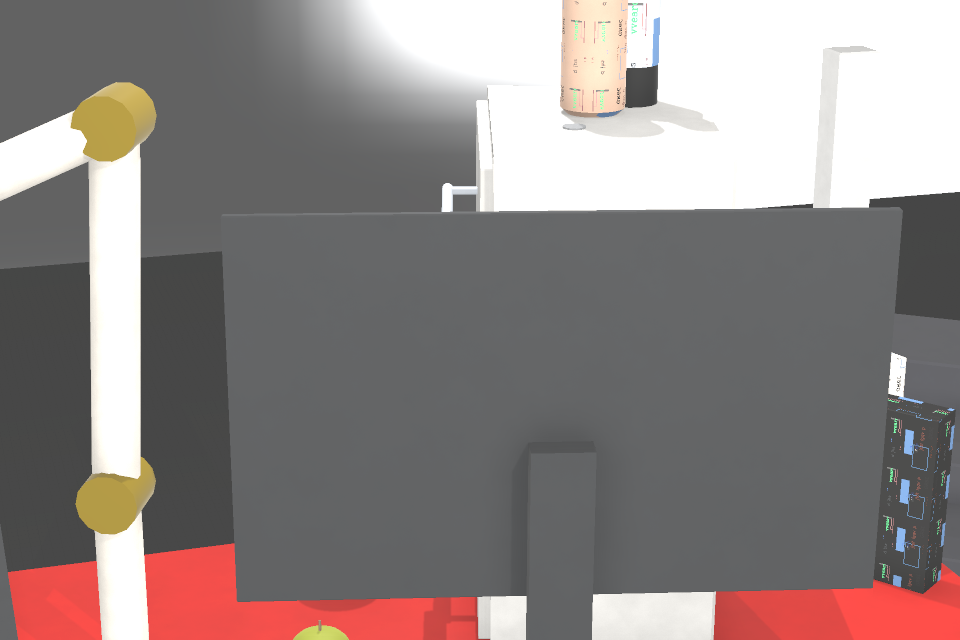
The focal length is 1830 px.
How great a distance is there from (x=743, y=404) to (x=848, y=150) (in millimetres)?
2756

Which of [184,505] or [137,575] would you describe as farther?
[184,505]

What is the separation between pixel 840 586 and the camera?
160.6cm

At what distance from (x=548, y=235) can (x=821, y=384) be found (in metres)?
0.269

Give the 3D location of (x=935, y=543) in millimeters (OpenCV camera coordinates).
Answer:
(472, 232, 1892)

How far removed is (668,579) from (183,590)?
0.562 m

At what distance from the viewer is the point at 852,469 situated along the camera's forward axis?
1.571 metres

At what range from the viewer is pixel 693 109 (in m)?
1.820

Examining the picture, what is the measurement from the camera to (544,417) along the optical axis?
154.0 cm

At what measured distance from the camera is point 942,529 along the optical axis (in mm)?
1900

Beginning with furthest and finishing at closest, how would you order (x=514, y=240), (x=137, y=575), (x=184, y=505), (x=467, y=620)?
(x=184, y=505) → (x=467, y=620) → (x=137, y=575) → (x=514, y=240)

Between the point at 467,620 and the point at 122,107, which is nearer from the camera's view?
the point at 122,107

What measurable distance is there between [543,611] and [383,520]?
0.519 ft

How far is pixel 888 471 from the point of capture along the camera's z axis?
1.881 meters

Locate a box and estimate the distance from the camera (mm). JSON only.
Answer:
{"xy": [913, 493], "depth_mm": 1870}

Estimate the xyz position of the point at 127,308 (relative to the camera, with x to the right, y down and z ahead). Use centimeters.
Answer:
(-30.3, -1.0, 156.7)

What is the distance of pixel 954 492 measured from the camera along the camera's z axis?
315.8 centimetres

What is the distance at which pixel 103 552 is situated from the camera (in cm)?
164.0
